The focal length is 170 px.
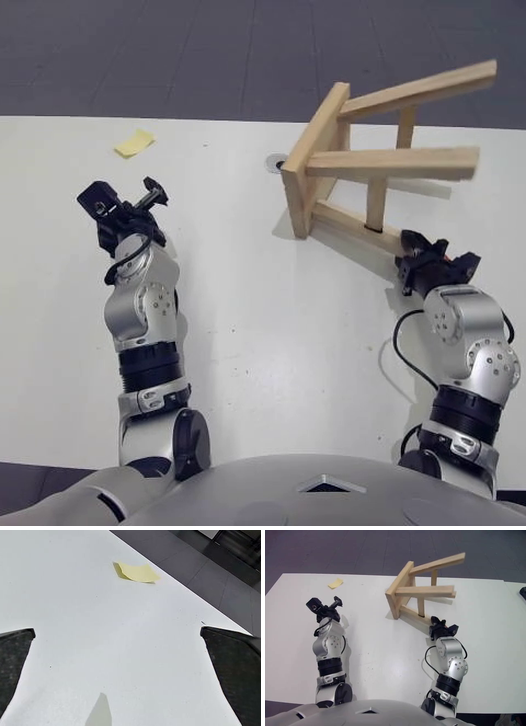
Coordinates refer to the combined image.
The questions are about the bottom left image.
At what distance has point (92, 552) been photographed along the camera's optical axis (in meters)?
0.321

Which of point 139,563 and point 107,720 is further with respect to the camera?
point 139,563

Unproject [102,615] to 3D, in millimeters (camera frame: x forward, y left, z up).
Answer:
(224, 36, 16)

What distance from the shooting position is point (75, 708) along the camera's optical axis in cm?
14.0

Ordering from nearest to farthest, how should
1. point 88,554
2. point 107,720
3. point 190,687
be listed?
point 107,720, point 190,687, point 88,554

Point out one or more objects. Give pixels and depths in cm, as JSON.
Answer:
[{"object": "note", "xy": [137, 571], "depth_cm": 34.5}]

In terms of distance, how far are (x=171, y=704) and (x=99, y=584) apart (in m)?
0.193

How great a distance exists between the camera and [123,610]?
0.818 ft

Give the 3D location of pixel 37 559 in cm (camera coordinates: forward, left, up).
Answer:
(24.3, 13.2, 9.6)

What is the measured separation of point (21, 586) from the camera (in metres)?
0.200

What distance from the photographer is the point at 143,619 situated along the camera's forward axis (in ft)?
0.841

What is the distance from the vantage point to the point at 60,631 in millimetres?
182

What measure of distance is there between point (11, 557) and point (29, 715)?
0.203 m

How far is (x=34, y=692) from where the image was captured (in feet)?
0.440

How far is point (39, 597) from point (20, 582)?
0.030 meters

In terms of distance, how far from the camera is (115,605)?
9.85 inches

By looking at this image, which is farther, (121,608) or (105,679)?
(121,608)

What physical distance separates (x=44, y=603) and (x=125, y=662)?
0.114 m
